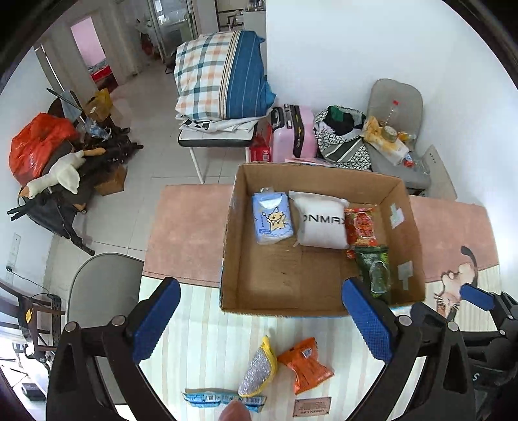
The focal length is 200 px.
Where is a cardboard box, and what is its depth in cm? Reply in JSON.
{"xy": [233, 227], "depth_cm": 33.2}
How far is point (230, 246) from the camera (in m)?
0.31
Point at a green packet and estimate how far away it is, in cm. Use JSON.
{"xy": [372, 267], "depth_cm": 31.5}
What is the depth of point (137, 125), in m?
1.83
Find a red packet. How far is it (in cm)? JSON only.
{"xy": [361, 225], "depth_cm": 36.6}
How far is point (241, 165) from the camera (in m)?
0.36
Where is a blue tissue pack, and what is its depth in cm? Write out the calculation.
Location: (273, 222)
Opposite edges: (253, 218), (290, 214)
Apparent size = sqrt((290 - 253)**2 + (218 - 214)**2) = 37 px
Actual size ~ 7.3 cm
Distance from the camera = focal length * actual size / apparent size = 200 * 7.3 / 37 = 39.5 cm
